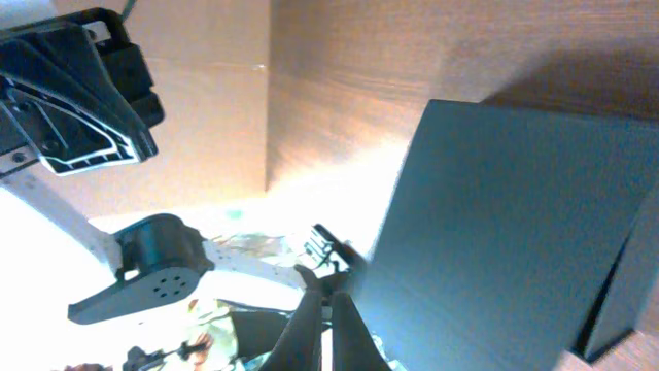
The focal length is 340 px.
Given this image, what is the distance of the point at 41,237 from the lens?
28.3 centimetres

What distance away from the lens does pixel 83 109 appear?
0.452 feet

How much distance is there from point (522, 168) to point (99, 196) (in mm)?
924

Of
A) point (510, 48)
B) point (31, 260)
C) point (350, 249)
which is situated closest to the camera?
point (31, 260)

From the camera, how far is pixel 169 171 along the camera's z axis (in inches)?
35.18

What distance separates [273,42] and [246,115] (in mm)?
210

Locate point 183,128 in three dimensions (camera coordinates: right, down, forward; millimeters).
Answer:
(-375, -147, 875)

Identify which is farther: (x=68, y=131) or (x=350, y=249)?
(x=350, y=249)

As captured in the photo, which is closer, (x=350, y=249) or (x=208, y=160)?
(x=350, y=249)

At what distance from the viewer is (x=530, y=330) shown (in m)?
0.288

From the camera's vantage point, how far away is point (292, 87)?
2.682ft

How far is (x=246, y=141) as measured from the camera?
0.971m

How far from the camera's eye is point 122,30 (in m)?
0.196

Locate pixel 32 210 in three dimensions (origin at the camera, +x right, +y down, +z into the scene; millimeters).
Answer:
(-240, 21, 269)

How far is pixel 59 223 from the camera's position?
0.291m

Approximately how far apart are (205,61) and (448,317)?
801 millimetres

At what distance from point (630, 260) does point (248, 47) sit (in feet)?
2.900

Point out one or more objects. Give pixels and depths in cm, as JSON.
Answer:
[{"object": "darker side wall", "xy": [608, 289], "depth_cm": 23.7}]
